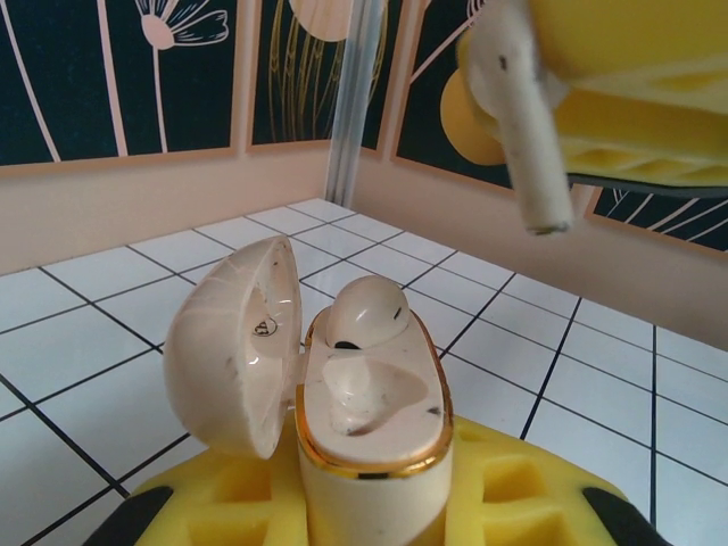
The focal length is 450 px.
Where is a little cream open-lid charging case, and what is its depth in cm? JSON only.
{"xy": [365, 389], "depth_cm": 7.1}
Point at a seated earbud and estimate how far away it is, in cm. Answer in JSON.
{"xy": [370, 312], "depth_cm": 8.2}
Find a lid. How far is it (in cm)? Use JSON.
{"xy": [231, 347], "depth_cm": 5.6}
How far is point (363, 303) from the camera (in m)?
0.083
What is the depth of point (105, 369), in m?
0.363
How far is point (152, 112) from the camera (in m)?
0.529
